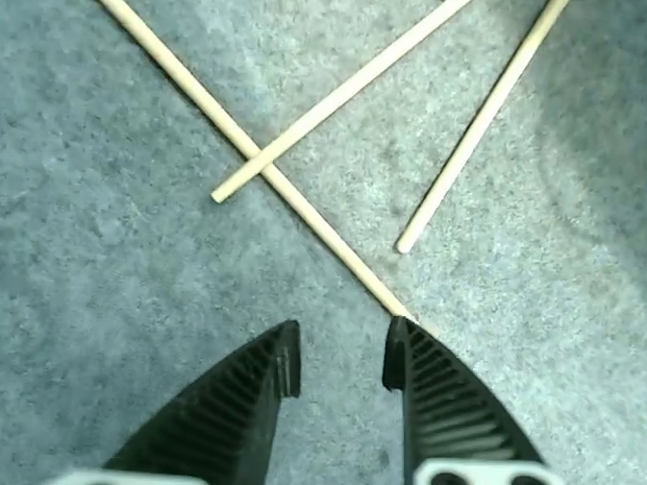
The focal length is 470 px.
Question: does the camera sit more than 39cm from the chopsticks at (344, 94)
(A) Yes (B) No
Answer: B

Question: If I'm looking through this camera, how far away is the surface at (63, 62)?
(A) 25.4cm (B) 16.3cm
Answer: B

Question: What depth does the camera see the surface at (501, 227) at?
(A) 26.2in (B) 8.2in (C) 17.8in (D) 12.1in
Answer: B

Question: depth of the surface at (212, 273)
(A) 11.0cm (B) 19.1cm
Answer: B

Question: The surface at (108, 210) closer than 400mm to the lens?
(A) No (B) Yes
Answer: B

